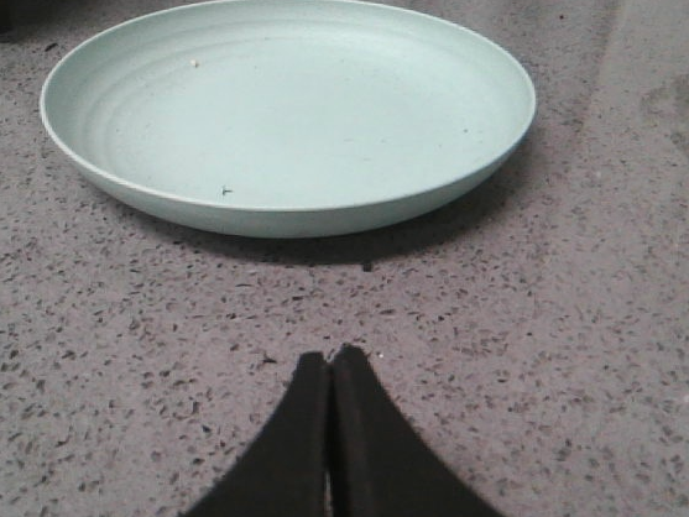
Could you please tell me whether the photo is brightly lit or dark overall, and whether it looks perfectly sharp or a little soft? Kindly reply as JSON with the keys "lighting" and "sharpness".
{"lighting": "brightly lit", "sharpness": "a little soft"}
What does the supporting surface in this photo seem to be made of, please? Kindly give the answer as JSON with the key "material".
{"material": "speckled stone, such as granite"}
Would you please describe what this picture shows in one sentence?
A pale green round plate sits on a speckled pinkish-grey surface, with the dark tips of a gripper pointing towards it from the bottom of the picture.
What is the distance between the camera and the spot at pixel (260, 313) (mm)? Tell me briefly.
Close to 186 mm.
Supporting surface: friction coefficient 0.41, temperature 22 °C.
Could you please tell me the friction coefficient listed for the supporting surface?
It is 0.41.
